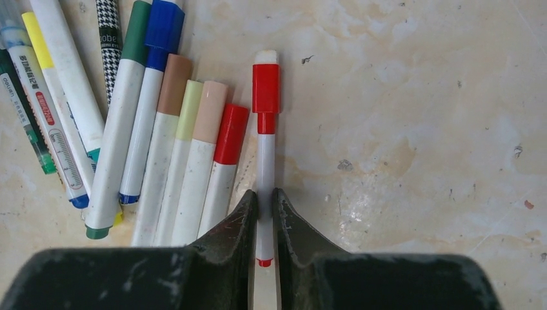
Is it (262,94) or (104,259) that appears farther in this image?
(262,94)

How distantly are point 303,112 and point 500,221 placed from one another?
11.6cm

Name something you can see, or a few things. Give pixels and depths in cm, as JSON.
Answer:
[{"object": "red-capped pen", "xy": [265, 155], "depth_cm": 14.1}]

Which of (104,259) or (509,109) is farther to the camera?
(509,109)

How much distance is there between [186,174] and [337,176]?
3.14 inches

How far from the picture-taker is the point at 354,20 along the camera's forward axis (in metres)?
0.139

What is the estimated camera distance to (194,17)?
14.7 centimetres

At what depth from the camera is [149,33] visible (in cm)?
13.8

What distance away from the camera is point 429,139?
0.141 metres

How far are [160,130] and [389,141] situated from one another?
0.118 meters

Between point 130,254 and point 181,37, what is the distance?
14.2 cm

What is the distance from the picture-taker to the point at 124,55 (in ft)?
0.458

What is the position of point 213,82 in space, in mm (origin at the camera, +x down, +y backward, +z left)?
(-37, -141, 31)

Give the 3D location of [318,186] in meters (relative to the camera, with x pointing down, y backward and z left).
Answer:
(0.016, -0.150, -0.024)

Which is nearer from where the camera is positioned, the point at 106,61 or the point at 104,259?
the point at 104,259

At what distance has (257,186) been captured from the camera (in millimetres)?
146

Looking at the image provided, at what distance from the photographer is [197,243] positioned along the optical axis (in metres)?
0.079

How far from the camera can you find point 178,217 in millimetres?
148
